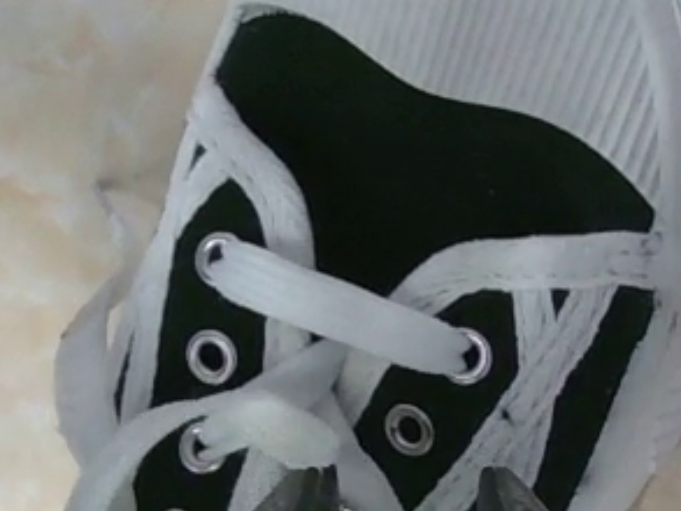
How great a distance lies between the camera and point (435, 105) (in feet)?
0.492

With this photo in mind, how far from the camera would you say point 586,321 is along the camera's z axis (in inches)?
5.55

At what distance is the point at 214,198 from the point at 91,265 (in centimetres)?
9.1

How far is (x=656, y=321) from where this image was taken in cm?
14.2

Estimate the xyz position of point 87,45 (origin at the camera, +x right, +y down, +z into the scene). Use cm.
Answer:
(-5.6, -4.6, 23.4)

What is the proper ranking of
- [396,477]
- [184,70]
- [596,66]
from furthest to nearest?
[184,70] > [396,477] > [596,66]

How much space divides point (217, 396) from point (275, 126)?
4.3 cm

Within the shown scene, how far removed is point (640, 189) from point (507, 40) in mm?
28

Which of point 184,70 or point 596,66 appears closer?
point 596,66

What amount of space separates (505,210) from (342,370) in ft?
0.112

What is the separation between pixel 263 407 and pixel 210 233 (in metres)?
0.029

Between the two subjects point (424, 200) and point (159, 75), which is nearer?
point (424, 200)

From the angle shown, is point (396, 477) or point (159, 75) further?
point (159, 75)

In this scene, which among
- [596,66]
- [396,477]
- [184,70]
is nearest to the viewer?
[596,66]

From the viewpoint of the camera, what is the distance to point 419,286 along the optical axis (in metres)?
0.151

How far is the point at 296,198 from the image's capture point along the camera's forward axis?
0.158m

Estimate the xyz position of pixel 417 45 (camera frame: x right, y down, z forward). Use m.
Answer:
(0.012, -0.030, 0.149)

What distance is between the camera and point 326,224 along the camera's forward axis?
15.9cm

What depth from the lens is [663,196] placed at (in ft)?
0.451

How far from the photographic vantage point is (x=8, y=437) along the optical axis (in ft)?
0.886

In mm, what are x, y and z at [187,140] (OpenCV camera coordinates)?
(-24, -18, 169)

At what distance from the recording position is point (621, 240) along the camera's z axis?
13.8 cm

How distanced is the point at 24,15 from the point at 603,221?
157 millimetres
